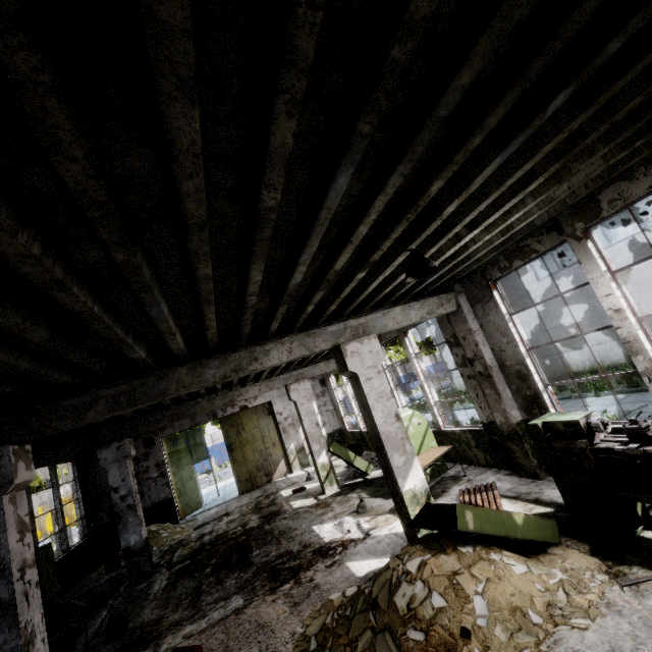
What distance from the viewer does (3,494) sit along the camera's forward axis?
4.35m

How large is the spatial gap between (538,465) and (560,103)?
271 inches

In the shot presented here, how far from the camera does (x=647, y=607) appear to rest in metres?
3.33

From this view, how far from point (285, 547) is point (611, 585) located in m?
6.51

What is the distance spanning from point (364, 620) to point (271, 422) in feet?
45.2

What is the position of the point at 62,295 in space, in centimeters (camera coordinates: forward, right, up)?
(257, -208, 24)

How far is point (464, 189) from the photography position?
10.6 ft

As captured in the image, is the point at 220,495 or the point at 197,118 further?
the point at 220,495

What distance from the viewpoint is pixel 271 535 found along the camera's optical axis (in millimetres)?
9156

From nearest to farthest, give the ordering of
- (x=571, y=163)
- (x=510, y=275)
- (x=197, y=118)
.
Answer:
(x=197, y=118) < (x=571, y=163) < (x=510, y=275)

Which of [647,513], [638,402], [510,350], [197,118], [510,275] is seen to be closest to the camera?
[197,118]

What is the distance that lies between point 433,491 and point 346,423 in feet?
31.0

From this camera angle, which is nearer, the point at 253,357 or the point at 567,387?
the point at 253,357

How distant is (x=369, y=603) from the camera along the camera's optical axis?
4.45 meters

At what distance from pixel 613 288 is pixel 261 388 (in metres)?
9.84

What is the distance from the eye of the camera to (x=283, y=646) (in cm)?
465

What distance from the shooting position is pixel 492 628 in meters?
3.55

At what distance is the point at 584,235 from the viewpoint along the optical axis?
516 centimetres

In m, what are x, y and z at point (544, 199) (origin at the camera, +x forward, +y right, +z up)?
(4.52, 3.03, 1.76)

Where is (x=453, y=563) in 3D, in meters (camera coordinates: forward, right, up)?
(4.16, 1.63, -3.04)

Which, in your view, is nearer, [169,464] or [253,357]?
[253,357]

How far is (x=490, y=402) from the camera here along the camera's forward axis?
24.4 feet

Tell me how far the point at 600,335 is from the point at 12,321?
61.3ft
